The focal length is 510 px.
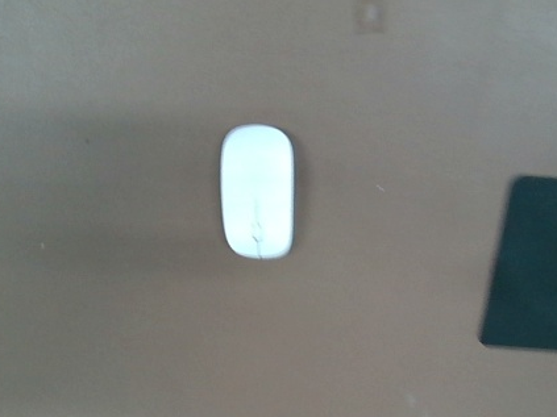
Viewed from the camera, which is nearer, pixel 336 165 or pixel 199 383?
pixel 336 165

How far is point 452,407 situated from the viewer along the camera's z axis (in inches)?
19.02

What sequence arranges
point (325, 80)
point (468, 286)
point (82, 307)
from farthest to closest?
point (82, 307)
point (468, 286)
point (325, 80)

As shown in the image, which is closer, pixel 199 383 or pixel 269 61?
pixel 269 61

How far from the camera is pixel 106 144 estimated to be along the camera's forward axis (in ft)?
1.47

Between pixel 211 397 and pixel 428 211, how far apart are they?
0.923ft

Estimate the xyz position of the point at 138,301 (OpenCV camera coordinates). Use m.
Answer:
(-0.132, 0.089, 0.483)

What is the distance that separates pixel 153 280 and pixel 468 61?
330 millimetres

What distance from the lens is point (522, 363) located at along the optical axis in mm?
465

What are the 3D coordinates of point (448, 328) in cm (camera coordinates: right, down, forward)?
(15.9, 11.2, 46.2)

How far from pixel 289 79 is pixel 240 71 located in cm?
4.0

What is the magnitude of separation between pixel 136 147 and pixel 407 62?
23.4 centimetres

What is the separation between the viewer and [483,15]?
393 millimetres

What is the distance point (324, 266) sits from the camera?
45.8 cm

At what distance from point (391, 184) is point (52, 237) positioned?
30.9 centimetres

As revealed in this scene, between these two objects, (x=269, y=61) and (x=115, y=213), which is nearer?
(x=269, y=61)

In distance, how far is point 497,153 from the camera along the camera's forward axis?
1.371 feet

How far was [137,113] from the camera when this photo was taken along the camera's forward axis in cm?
43.8

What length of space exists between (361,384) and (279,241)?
0.17 meters

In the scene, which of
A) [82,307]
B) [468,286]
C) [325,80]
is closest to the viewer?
[325,80]

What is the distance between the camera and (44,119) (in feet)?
1.46

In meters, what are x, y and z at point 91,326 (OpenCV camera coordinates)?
(-0.181, 0.115, 0.495)

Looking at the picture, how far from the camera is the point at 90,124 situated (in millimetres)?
444
